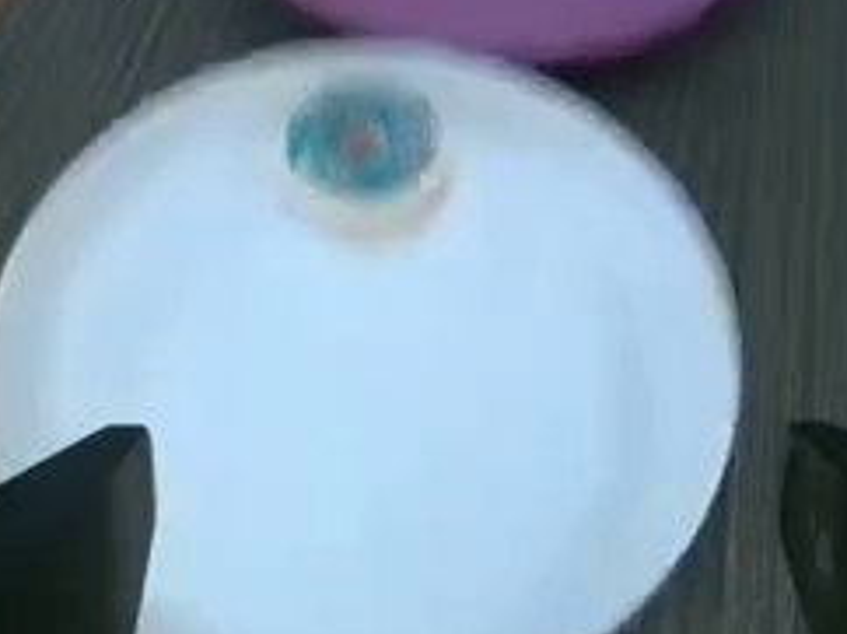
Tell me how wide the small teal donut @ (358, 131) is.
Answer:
4.4 centimetres.
